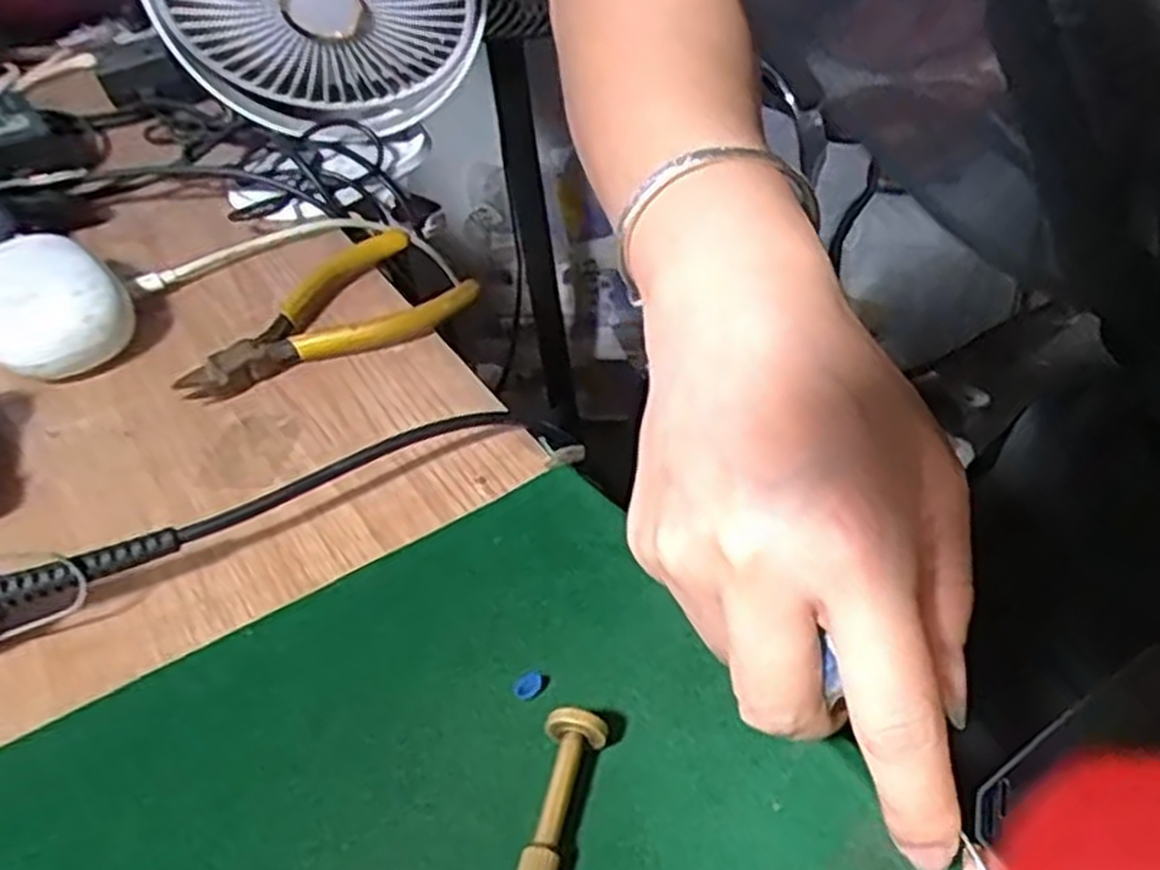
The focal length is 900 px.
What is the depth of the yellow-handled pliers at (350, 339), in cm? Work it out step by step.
Opposite edges: (173, 388), (436, 258)
Real span across the view ~ 12.8 cm
Span in pixels = sqrt((436 - 173)**2 + (388 - 258)**2) = 293 px
Depth = focal length * real span / span in pixels = 900 * 12.8 / 293 = 39.3 cm
